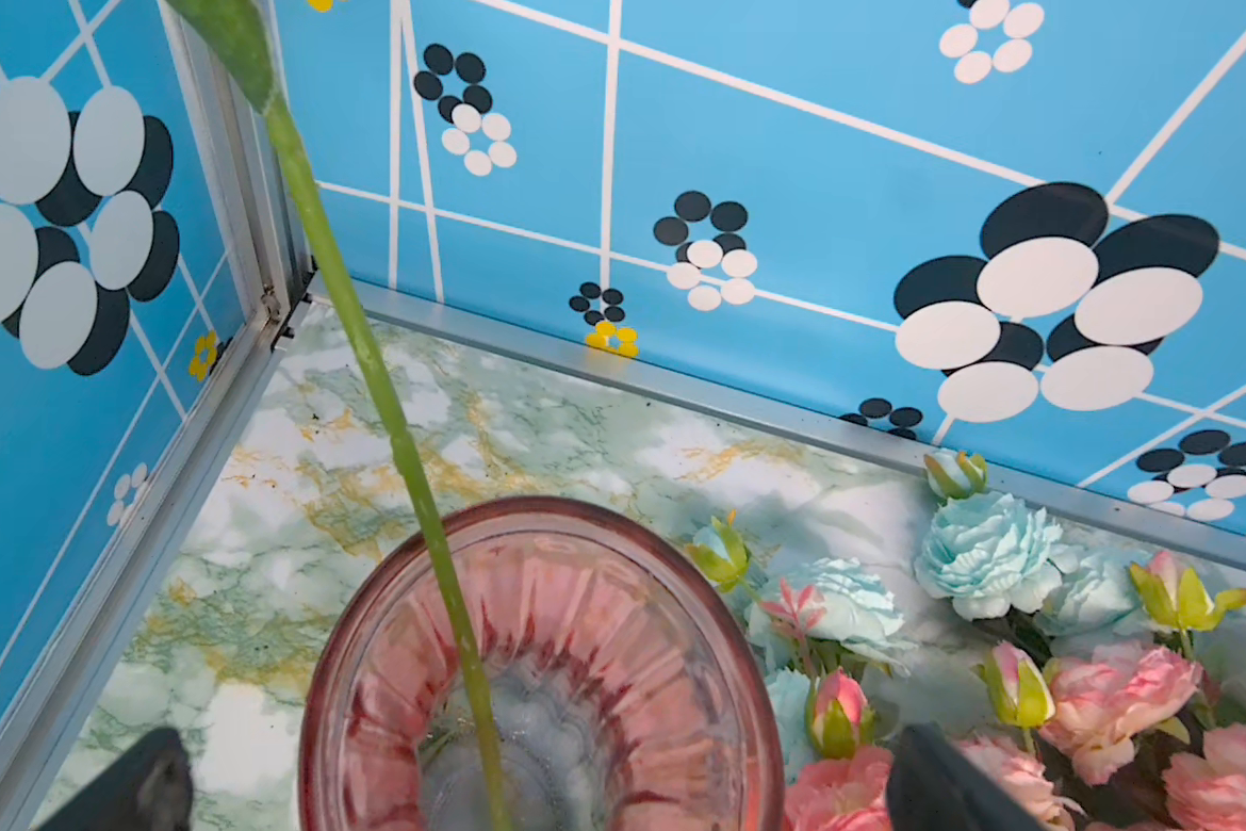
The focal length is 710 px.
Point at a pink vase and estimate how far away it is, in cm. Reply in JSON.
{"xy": [608, 635], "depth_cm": 18.7}
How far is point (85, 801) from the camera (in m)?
0.08
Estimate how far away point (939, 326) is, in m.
0.44
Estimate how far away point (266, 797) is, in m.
0.32
